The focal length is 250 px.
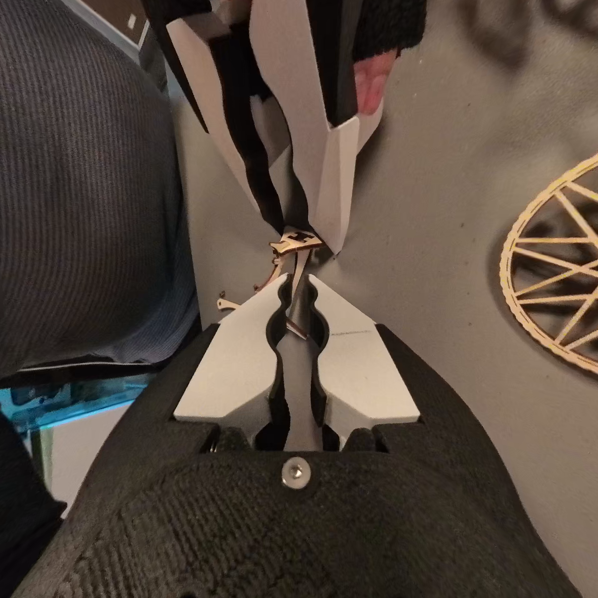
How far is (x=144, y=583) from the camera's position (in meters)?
0.038

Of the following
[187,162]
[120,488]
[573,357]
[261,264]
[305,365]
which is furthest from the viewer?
[187,162]

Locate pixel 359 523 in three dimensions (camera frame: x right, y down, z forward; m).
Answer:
(0.011, 0.039, 0.043)

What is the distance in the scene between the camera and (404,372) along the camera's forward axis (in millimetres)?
76

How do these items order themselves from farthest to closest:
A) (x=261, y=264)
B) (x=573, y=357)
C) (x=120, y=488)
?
(x=261, y=264) → (x=573, y=357) → (x=120, y=488)

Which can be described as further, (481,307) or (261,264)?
(261,264)

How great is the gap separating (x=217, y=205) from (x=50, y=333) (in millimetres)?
173

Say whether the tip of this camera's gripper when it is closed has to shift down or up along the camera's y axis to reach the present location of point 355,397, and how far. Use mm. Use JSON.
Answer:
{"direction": "down", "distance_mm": 41}

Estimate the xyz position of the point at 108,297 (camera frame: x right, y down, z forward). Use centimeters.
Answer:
(-17.0, -0.1, 22.5)

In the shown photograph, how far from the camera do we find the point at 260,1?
0.234 feet

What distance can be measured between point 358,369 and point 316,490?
0.036 metres

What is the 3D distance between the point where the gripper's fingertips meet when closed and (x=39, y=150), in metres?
0.203

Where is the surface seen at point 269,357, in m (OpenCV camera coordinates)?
(-0.010, 0.019, 0.081)

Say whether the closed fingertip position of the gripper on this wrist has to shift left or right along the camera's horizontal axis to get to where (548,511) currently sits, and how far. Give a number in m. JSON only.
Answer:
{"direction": "right", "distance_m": 0.087}

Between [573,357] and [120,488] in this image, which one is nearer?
[120,488]

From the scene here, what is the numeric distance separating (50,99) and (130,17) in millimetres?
3022

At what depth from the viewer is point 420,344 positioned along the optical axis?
113 millimetres

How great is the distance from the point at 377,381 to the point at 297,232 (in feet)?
0.344

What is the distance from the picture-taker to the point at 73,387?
94.33 inches

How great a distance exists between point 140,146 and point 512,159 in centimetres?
27.5

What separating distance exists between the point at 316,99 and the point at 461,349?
106 mm

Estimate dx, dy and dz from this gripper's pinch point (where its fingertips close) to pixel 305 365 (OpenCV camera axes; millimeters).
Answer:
(4, 56, 7)

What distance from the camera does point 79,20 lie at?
203 millimetres

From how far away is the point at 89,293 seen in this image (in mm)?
212

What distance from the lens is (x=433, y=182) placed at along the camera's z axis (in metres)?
0.107

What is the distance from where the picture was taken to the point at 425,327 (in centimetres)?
11.1

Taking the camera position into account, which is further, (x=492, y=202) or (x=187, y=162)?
(x=187, y=162)
